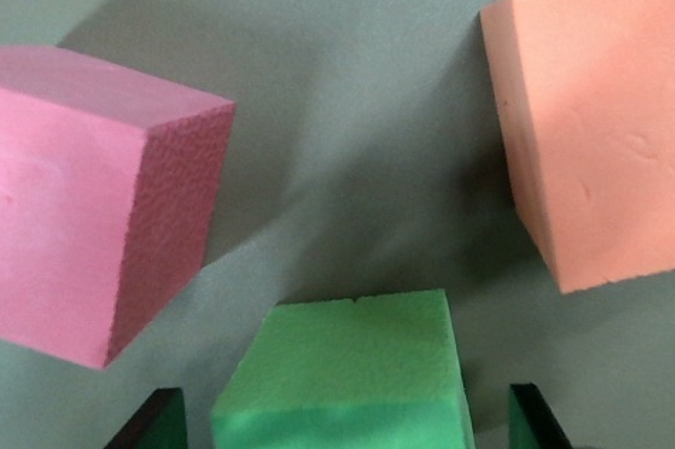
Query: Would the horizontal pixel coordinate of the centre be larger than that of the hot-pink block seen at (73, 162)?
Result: yes
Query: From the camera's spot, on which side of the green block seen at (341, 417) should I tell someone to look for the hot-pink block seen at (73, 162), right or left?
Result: left
